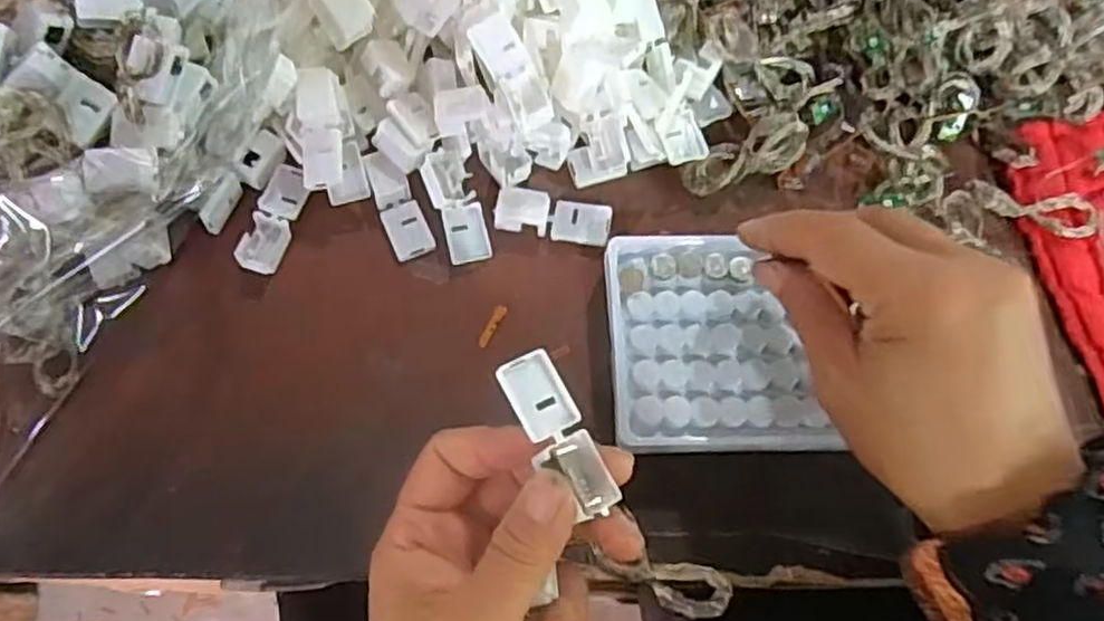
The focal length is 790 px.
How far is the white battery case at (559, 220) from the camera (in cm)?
37.7
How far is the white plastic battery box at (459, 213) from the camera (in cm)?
37.8
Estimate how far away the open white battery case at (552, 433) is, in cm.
25.9
